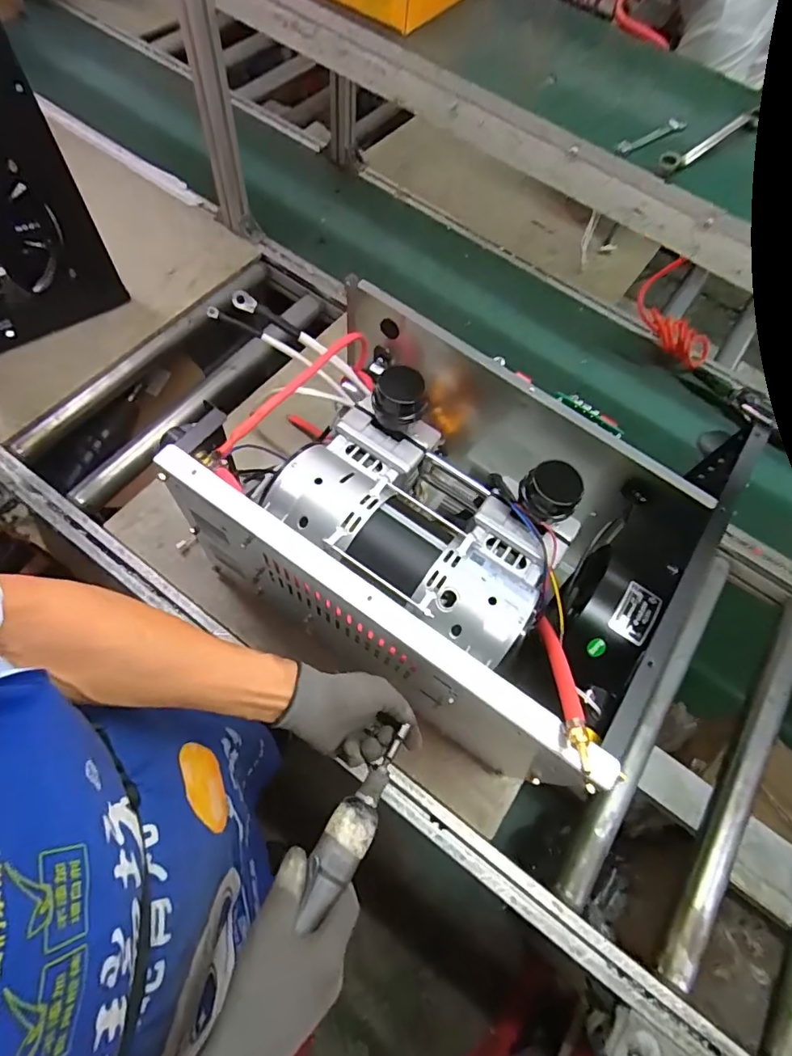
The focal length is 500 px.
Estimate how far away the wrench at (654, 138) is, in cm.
62.8
